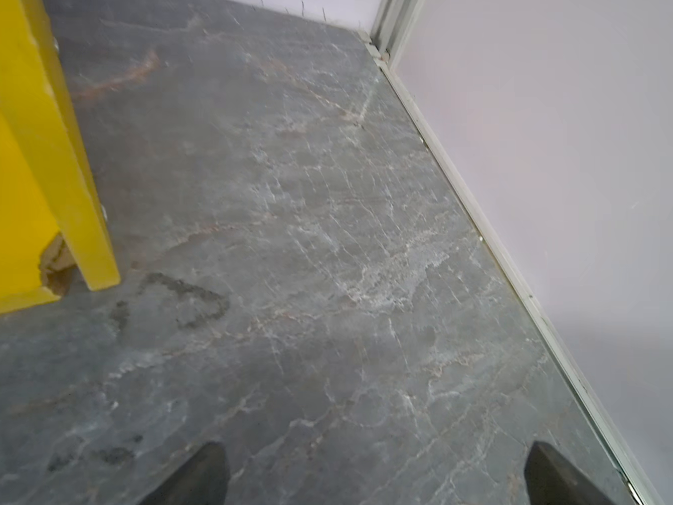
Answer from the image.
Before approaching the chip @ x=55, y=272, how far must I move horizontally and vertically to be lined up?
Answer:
13.7 cm left, then 2.1 cm up
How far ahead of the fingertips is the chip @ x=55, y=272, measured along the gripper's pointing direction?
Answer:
7.0 cm
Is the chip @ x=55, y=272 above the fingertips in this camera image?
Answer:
yes
